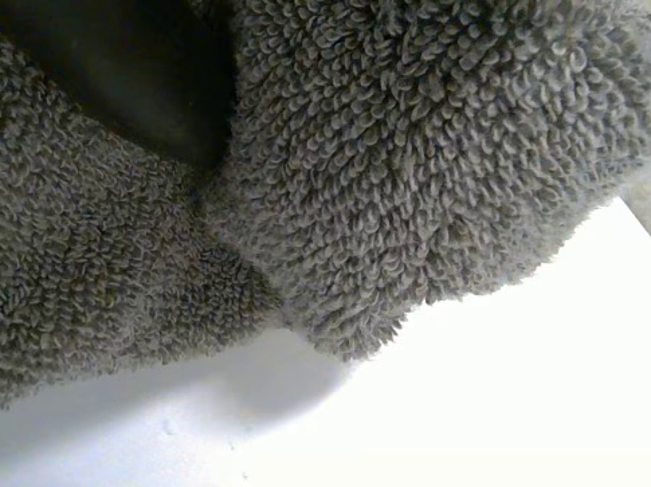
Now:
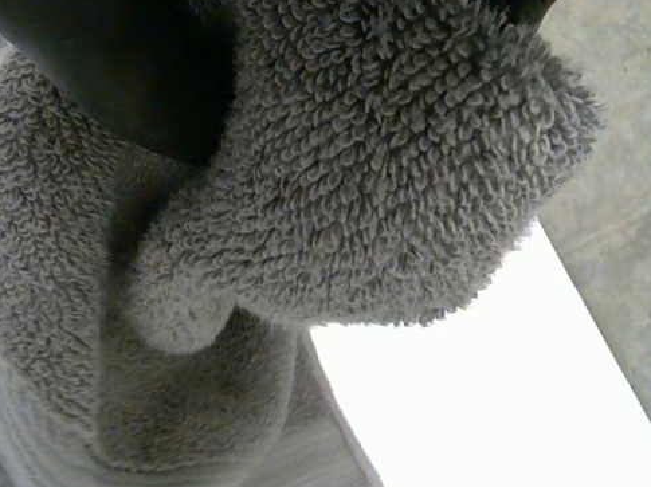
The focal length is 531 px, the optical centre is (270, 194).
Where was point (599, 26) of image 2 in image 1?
out of view
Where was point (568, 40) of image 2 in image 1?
out of view
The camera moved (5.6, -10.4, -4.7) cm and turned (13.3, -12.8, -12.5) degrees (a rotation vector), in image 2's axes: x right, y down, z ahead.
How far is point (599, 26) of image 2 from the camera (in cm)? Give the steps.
Same point in image 1: out of view, so can't triangulate
Estimated depth ≈ 67.6 cm
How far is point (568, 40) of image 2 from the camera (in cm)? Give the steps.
Same point in image 1: out of view, so can't triangulate
Estimated depth ≈ 70.5 cm
